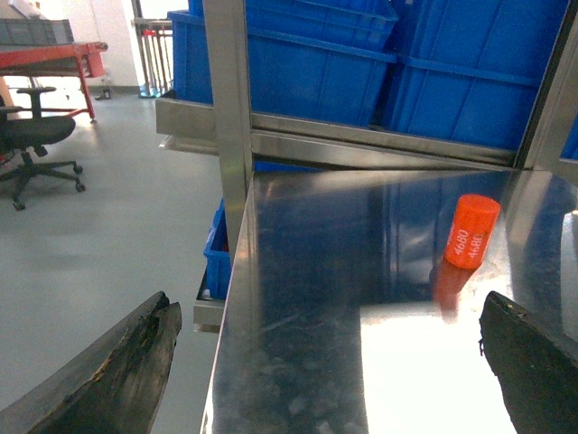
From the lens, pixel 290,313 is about 38.7 cm away.
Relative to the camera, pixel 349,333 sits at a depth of 36.3 cm.
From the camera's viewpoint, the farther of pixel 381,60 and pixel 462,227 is pixel 381,60.
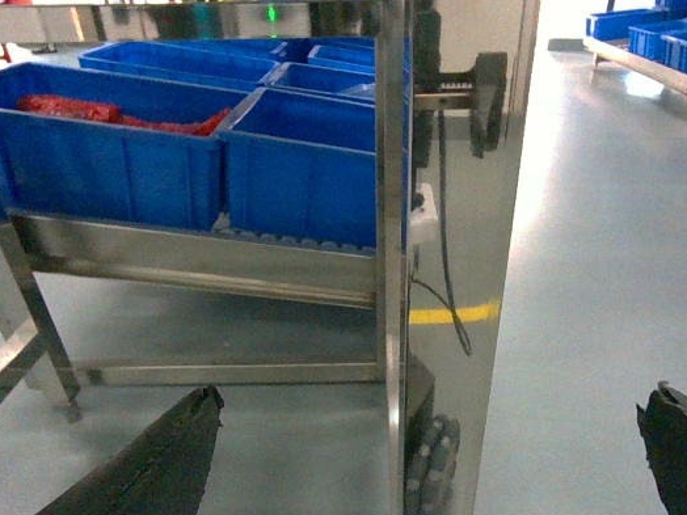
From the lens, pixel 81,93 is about 114.0 cm away.
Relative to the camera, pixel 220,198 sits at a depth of 92.1 cm.
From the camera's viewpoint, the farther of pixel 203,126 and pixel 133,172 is pixel 203,126.
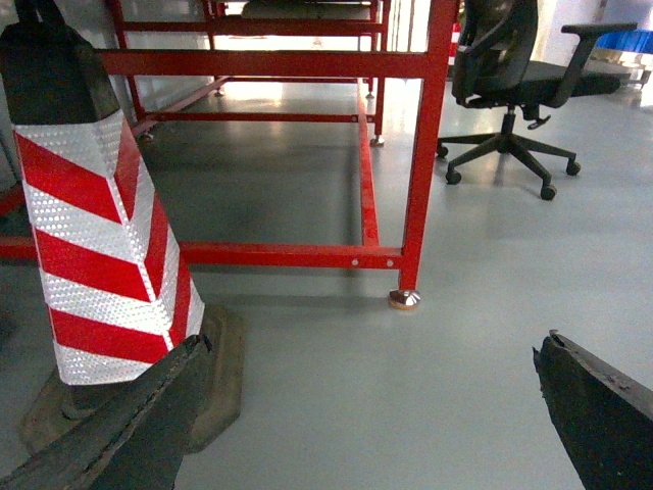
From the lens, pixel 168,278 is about 69.6 cm away.
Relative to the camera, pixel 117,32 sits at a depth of 192.3 cm.
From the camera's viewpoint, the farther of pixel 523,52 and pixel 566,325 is pixel 523,52.
